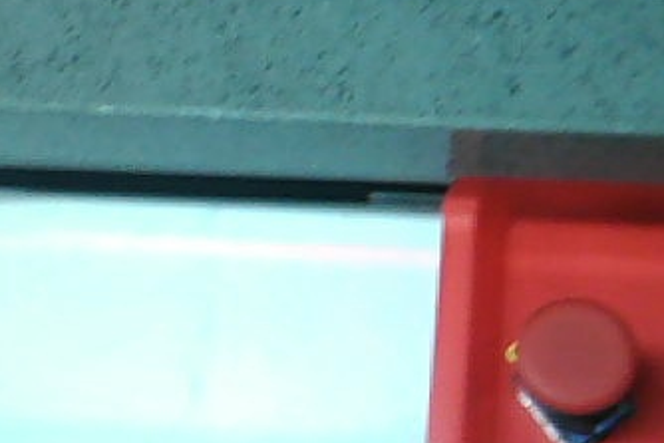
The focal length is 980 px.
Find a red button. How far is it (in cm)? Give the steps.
Position in the image: (577, 350)
Opposite edges: (517, 357), (635, 357)
Size in pixels = 635 − 517 = 118 px
Real size ≈ 3.6 cm
Distance from the camera = focal length × real size ÷ size in pixels = 980 × 3.6 ÷ 118 = 29.9 cm
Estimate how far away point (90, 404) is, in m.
0.404
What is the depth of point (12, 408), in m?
0.408
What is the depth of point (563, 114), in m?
0.318
